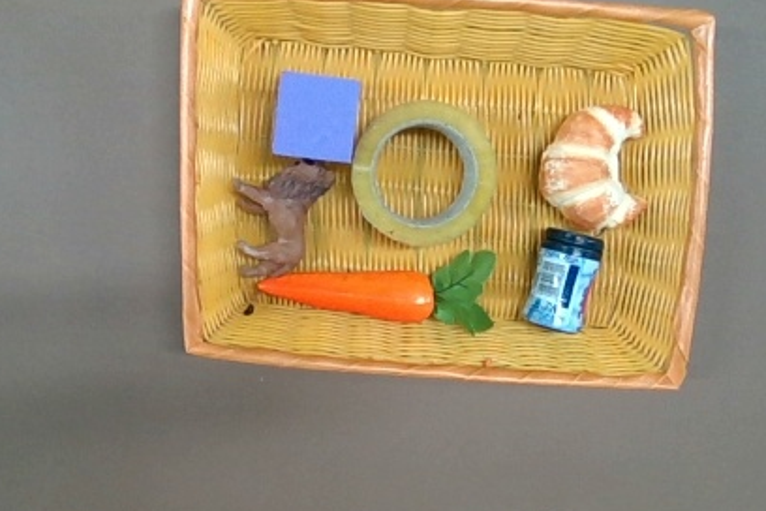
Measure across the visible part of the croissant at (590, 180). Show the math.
Physical size ≈ 9.7 cm
Edges: (588, 108), (593, 232)
Size in the image = √((593 − 588)² + (232 − 108)²) = 124 px
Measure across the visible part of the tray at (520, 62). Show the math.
Physical size ≈ 39.7 cm
Edges: (181, 167), (707, 201)
Size in the image = √((707 − 181)² + (201 − 167)²) = 527 px
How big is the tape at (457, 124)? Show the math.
Physical size ≈ 10.9 cm
Edges: (423, 102), (423, 245)
Size in the image = 245 − 102 = 143 px
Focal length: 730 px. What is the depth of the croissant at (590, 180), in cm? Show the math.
Depth = focal length × physical size ÷ size in the image = 730 × 9.7 ÷ 124 = 57.1 cm
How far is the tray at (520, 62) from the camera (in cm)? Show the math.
Depth = focal length × physical size ÷ size in the image = 730 × 39.7 ÷ 527 = 55.0 cm
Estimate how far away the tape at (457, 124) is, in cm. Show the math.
Depth = focal length × physical size ÷ size in the image = 730 × 10.9 ÷ 143 = 55.6 cm
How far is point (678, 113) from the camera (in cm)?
56.0
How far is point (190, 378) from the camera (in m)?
0.628
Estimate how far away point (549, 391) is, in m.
0.631
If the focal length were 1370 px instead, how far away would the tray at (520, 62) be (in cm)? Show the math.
Depth = focal length × physical size ÷ size in the image = 1370 × 39.7 ÷ 527 = 103.2 cm
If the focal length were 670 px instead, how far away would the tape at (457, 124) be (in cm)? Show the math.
Depth = focal length × physical size ÷ size in the image = 670 × 10.9 ÷ 143 = 51.1 cm
